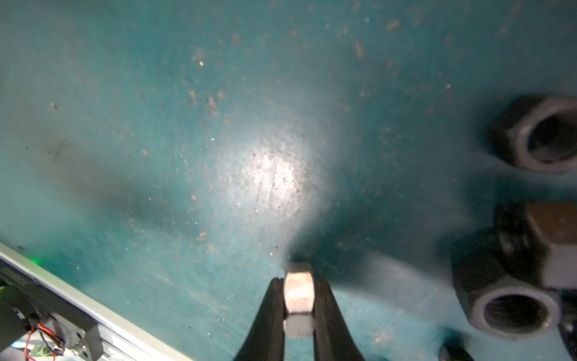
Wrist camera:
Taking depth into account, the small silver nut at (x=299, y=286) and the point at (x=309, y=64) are 0.074 meters apart.
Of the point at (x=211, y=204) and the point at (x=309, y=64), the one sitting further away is the point at (x=211, y=204).
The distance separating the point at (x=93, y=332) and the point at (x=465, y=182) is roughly 0.311 meters.
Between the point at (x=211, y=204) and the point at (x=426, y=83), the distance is 0.101 meters.
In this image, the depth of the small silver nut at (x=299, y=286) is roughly 0.076 meters.
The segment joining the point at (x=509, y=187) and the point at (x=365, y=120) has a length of 0.050 meters.
